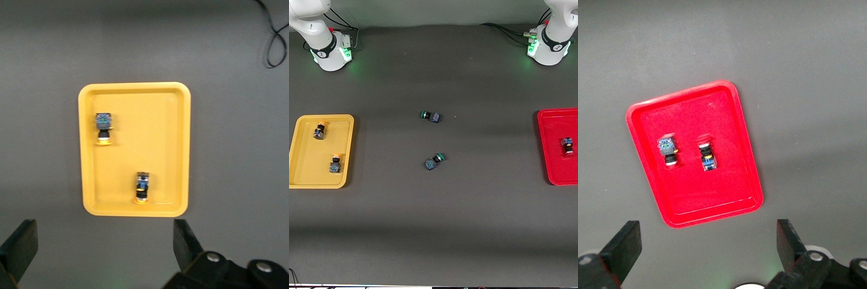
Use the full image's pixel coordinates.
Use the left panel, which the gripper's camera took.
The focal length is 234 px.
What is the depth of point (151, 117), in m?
0.579
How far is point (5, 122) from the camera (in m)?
0.623
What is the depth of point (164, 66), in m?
0.558
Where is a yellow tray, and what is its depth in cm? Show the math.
Location: (162, 139)
Endpoints: (134, 82), (134, 216)
Size in the image = 216 - 82 = 134 px
Actual size ≈ 33.2 cm
Distance from the camera = focal length · actual size / size in the image = 234 · 33.2 / 134 = 58.0 cm
